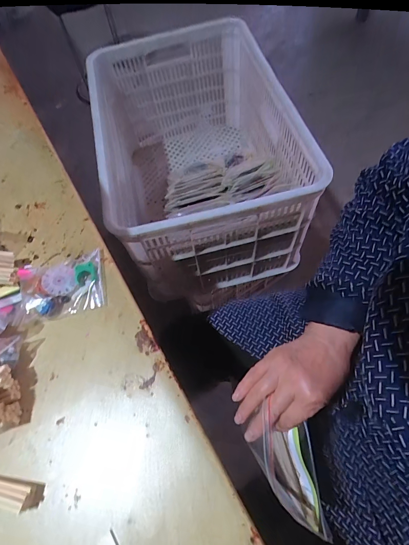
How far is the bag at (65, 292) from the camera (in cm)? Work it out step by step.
Endpoints: (15, 312), (106, 291)
True size ≈ 11.6 cm
Apparent size = √((106 − 15)² + (312 − 291)²) = 93 px
Focal length ≈ 320 px
Depth = focal length × true size / apparent size = 320 × 11.6 / 93 = 39.9 cm
